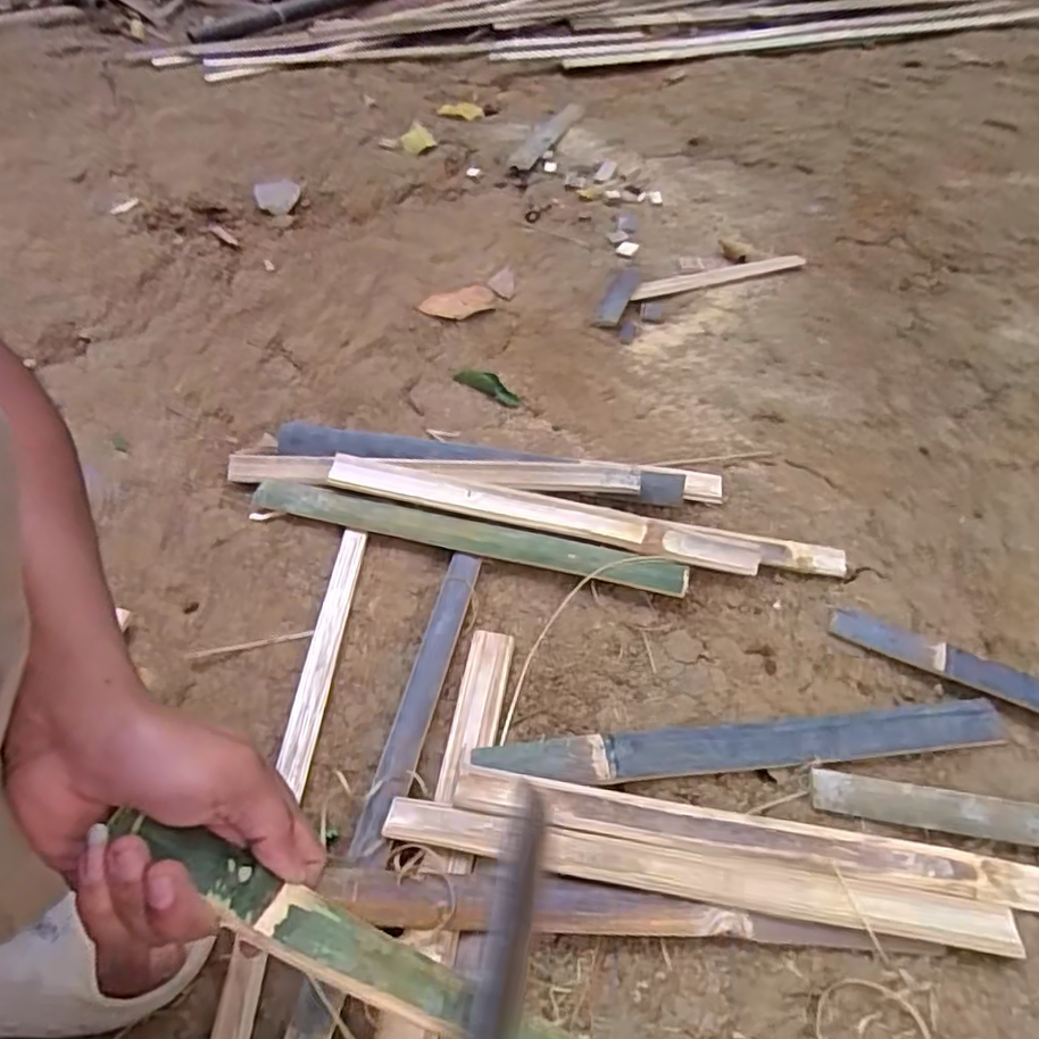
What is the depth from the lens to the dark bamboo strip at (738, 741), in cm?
50.6
